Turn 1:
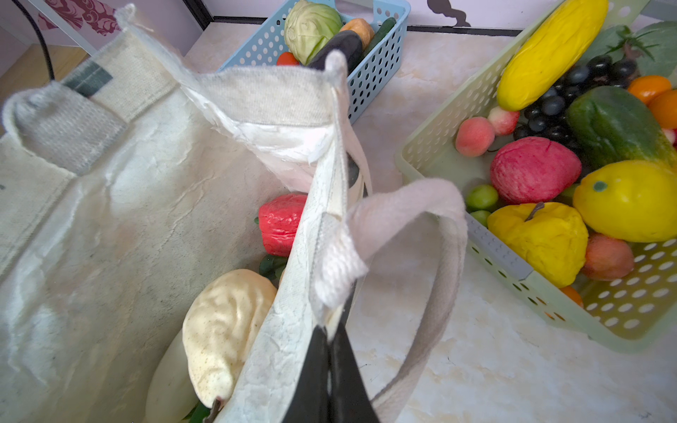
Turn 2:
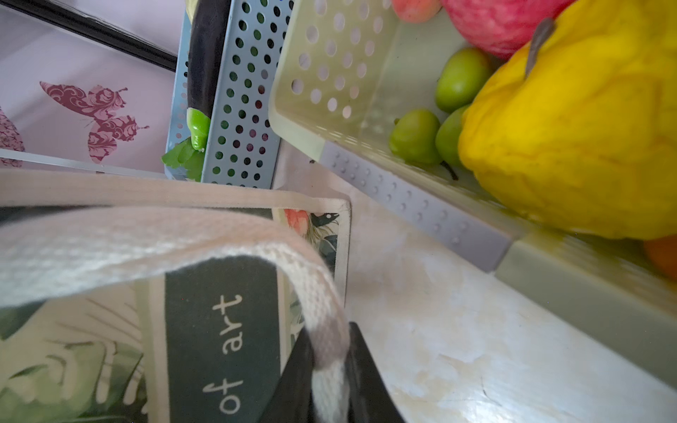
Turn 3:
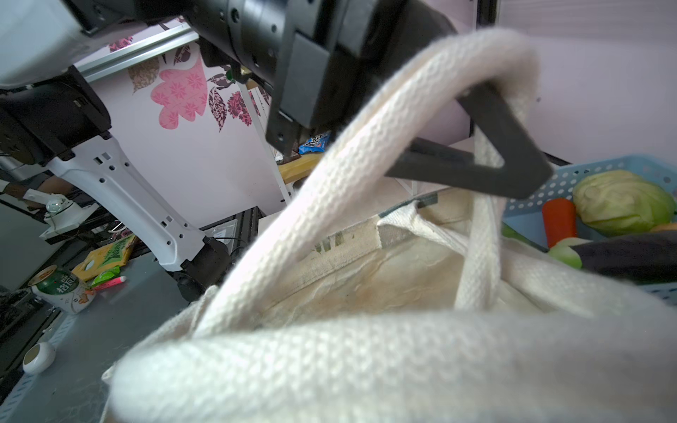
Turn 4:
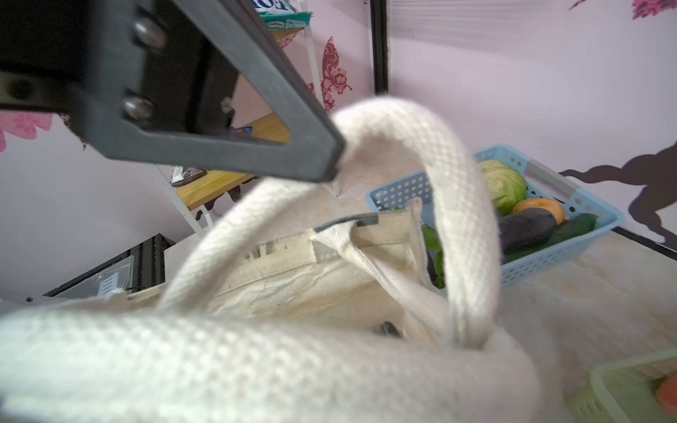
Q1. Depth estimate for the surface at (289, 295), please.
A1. Around 8.1 inches.

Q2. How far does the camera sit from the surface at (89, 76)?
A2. Around 3.0 inches.

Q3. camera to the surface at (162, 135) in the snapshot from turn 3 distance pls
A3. Around 23.5 inches.

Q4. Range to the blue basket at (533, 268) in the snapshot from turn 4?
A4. Around 13.2 inches.

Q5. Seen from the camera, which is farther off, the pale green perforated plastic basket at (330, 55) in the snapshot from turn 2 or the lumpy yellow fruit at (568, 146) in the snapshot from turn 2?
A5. The pale green perforated plastic basket.

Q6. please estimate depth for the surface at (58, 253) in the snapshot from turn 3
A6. Around 41.7 inches.

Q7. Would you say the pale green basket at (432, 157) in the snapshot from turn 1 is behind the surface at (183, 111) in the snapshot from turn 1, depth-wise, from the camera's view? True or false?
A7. True.

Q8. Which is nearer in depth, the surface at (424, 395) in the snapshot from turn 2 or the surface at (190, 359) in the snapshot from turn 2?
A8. The surface at (190, 359) in the snapshot from turn 2.

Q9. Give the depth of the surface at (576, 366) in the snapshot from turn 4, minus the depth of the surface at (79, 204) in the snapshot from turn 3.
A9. -30.2 inches.

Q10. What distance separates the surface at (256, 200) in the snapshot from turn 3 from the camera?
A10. Around 28.9 inches.

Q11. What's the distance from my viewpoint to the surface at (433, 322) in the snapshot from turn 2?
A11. Around 5.9 inches.

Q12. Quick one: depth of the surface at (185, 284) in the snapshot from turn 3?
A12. Around 14.7 inches.

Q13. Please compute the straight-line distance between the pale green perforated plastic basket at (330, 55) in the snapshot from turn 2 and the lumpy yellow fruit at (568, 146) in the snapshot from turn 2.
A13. Around 5.4 inches.

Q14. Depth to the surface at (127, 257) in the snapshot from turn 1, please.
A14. Around 6.5 inches.

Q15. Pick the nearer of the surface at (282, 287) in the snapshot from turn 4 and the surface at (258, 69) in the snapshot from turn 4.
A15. The surface at (258, 69) in the snapshot from turn 4.

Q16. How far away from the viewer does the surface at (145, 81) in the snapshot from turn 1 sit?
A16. Around 4.9 inches.

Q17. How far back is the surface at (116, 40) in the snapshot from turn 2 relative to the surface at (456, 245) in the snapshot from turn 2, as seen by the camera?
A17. Around 19.6 inches.

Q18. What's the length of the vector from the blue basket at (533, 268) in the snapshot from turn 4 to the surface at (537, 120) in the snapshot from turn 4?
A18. Around 11.0 inches.

